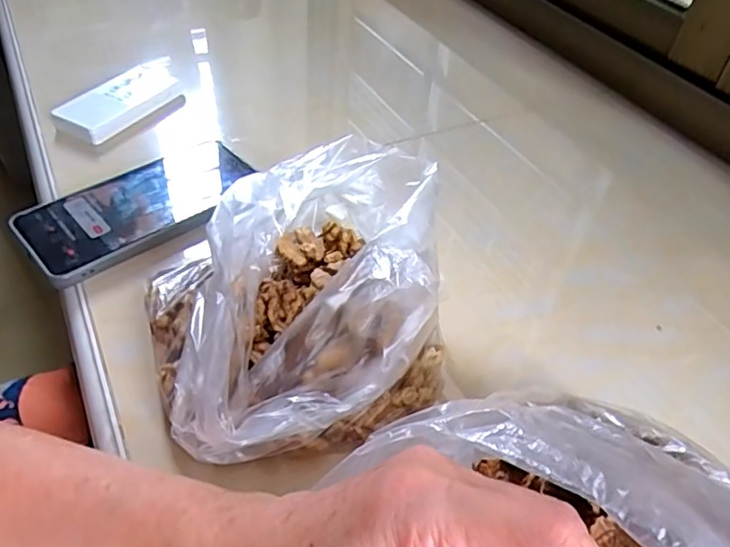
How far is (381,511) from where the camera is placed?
171 mm

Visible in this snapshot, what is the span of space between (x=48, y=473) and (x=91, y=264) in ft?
0.508

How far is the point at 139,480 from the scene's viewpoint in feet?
0.756

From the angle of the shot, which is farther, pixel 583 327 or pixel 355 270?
pixel 583 327

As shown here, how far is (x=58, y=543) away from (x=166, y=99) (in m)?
0.392

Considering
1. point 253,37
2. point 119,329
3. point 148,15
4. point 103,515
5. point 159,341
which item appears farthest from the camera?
point 253,37

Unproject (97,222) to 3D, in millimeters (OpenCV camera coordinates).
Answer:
(-179, -34, 387)

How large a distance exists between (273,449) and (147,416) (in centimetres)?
7.4

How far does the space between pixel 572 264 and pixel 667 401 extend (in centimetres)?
11.7

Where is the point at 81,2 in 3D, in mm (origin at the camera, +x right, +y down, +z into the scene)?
(-391, -374, 797)

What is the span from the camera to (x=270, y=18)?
4.013ft

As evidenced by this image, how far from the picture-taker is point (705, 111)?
540mm

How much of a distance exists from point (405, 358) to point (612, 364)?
5.79 inches

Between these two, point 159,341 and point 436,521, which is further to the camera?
point 159,341

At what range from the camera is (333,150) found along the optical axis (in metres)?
0.320

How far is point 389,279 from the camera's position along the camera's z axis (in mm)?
290

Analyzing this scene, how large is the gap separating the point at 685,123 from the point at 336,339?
1.522 feet

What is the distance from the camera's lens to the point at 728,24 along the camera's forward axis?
49.0 cm

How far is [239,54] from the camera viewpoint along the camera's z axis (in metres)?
1.317

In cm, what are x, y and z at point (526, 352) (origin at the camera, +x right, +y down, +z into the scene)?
(9.8, 4.8, 35.2)

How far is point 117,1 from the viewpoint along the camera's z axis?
81.5cm

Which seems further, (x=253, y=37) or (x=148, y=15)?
(x=253, y=37)

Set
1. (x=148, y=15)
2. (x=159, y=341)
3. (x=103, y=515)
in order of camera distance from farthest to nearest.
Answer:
(x=148, y=15), (x=159, y=341), (x=103, y=515)
